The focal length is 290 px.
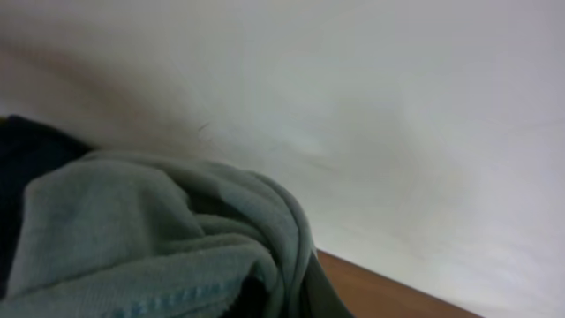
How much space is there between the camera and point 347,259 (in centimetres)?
43.7

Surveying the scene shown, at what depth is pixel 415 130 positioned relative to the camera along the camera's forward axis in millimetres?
216

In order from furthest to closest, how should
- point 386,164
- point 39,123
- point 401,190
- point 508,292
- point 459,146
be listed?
point 508,292 > point 39,123 > point 401,190 > point 386,164 > point 459,146

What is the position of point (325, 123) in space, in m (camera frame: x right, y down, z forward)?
(0.033, -0.029, 0.228)

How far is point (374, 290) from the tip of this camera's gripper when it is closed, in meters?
0.408

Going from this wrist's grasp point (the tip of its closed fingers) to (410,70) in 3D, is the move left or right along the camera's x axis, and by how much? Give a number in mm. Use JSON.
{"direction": "right", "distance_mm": 80}

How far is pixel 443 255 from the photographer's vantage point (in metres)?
0.371

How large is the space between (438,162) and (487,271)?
25.5cm

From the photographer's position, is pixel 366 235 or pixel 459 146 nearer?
pixel 459 146

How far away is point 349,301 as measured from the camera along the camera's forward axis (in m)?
0.409

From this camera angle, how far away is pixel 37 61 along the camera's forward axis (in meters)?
0.233

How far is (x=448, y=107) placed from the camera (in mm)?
195

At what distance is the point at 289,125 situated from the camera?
238 millimetres

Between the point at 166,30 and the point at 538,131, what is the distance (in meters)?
0.262

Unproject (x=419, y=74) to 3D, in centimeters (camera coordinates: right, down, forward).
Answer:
(8.6, -5.4, 18.0)

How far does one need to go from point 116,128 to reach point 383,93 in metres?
0.252

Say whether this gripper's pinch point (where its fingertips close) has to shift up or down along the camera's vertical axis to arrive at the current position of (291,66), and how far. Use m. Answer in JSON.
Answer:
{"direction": "up", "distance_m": 0.096}

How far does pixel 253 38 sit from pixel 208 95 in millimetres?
66

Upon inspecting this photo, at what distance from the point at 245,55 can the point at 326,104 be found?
6.7 cm

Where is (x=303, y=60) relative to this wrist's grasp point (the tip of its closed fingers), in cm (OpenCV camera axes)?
(1.4, -9.9, 9.2)

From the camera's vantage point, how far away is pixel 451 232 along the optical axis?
0.322 metres

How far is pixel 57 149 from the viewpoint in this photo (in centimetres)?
28.2

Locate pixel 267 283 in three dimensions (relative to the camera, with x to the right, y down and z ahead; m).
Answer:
(-0.004, 0.033, 0.075)

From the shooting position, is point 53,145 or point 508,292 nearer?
point 53,145

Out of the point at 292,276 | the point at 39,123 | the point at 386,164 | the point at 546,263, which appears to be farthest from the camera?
the point at 546,263

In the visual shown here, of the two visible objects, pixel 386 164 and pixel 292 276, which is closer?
pixel 292 276

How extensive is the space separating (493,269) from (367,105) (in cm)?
33.2
